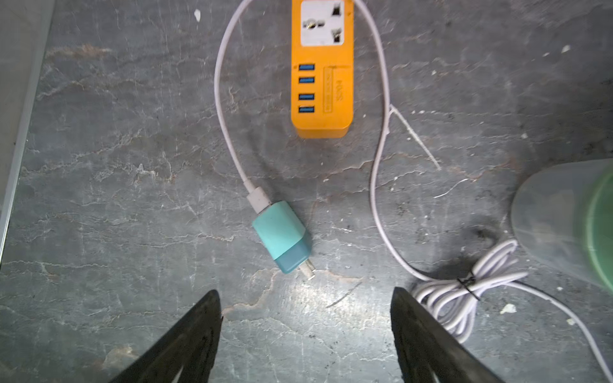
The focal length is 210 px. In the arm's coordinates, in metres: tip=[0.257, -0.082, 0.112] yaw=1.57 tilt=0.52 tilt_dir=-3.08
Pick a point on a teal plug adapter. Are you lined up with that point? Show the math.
Teal plug adapter: pixel (281, 238)
Spot straight below the gripper: (309, 260)
Error right in the picture ≈ -0.020 m
Error up in the picture ≈ 0.015 m
Picture right, in the arm's axes = (cos(yaw), sin(yaw)) = (cos(1.57), sin(1.57)) = (0.001, 1.000)
Picture up, in the arm's axes = (-sin(yaw), cos(yaw)) = (-1.000, 0.001)
Move = error right * picture right + error up * picture up = -0.020 * (0.001, 1.000) + 0.015 * (-1.000, 0.001) = (-0.015, -0.020) m
Target = tip + move = (0.257, -0.082) + (-0.015, -0.020) = (0.242, -0.102) m
Length of the move = sqrt((-0.015)^2 + (-0.020)^2) = 0.025 m
Lined up (within 0.02 m)? 0.025 >= 0.02, so no
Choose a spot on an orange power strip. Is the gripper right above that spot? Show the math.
Orange power strip: pixel (322, 66)
Spot straight below the gripper: (309, 260)
Error right in the picture ≈ 0.011 m
Error up in the picture ≈ 0.140 m
Picture right, in the arm's axes = (cos(yaw), sin(yaw)) = (cos(1.57), sin(1.57)) = (0.001, 1.000)
Picture up, in the arm's axes = (-sin(yaw), cos(yaw)) = (-1.000, 0.001)
Move = error right * picture right + error up * picture up = 0.011 * (0.001, 1.000) + 0.140 * (-1.000, 0.001) = (-0.140, 0.011) m
Target = tip + move = (0.257, -0.082) + (-0.140, 0.011) = (0.117, -0.071) m
Length of the move = sqrt((-0.140)^2 + 0.011^2) = 0.140 m
Lined up (within 0.02 m)? 0.140 >= 0.02, so no
